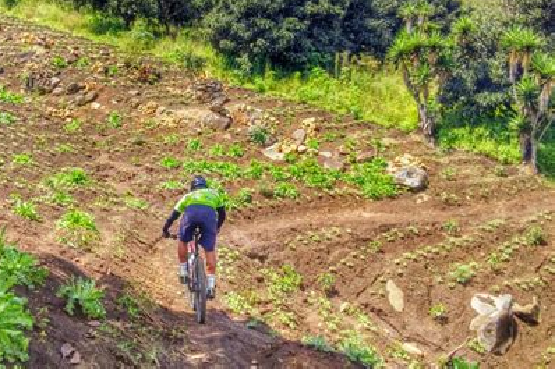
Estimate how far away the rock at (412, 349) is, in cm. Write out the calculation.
Edge pixels: (402, 342), (422, 355)
Real span ≈ 34.1 cm
Span in the image = √((422 - 402)² + (355 - 342)²) = 24 px
Focal length ≈ 600 px
Depth = focal length × real span / span in the image = 600 × 34.1 / 24 = 852.5 cm
